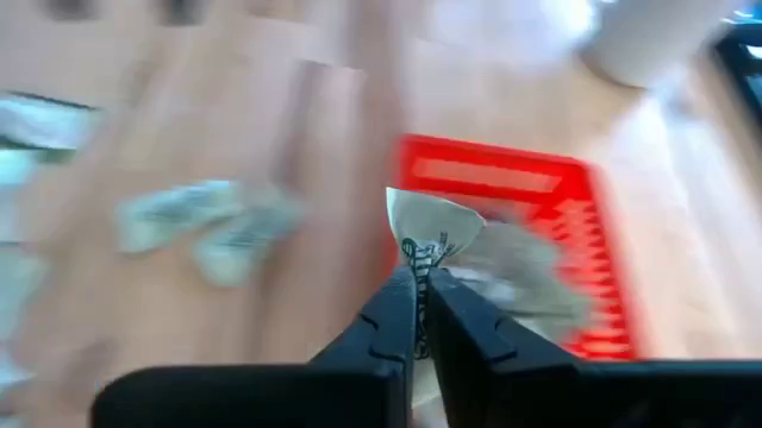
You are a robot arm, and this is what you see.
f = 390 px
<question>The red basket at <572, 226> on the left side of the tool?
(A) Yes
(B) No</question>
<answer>B</answer>
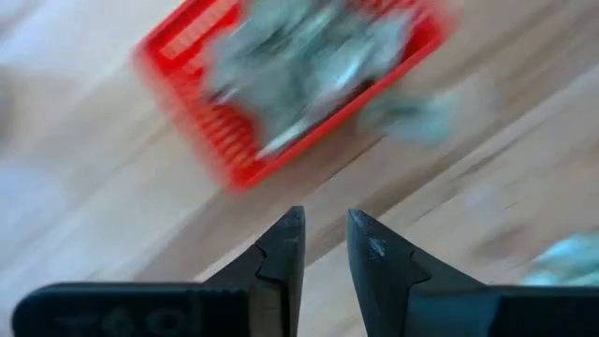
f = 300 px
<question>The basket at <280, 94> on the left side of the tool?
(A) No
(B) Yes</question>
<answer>B</answer>
